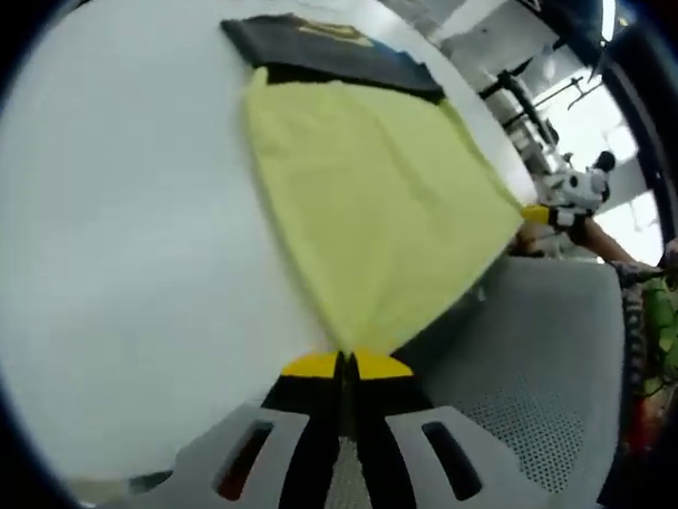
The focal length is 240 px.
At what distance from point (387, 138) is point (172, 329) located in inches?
8.53

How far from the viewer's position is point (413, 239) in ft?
0.562

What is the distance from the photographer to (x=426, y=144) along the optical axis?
22.7cm

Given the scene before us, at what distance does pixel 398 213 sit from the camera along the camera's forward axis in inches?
6.76

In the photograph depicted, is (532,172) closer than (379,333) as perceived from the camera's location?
No

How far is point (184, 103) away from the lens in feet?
0.401

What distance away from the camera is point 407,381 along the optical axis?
0.263ft

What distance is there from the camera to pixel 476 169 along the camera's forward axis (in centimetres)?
28.5

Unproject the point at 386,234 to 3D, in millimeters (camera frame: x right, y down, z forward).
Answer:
(32, -13, 159)

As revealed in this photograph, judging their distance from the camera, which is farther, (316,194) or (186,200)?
(316,194)

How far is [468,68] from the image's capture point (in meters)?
2.385

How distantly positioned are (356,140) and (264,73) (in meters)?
0.102

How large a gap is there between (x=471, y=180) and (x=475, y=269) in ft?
0.434

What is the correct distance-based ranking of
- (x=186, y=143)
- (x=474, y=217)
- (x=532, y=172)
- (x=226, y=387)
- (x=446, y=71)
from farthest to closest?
(x=532, y=172) → (x=446, y=71) → (x=474, y=217) → (x=186, y=143) → (x=226, y=387)

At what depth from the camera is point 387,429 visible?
0.054m

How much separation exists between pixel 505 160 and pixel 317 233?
0.503 m

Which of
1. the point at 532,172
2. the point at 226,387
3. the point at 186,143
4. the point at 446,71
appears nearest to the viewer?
the point at 226,387

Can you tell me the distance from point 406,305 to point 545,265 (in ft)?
0.650

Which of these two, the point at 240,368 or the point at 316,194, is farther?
the point at 316,194

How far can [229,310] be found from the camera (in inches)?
4.38

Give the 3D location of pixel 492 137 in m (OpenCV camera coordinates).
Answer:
(0.342, -0.261, 0.401)

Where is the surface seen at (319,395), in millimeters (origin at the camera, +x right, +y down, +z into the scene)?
(-7, 50, 73)

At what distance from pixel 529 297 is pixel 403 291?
0.500 ft
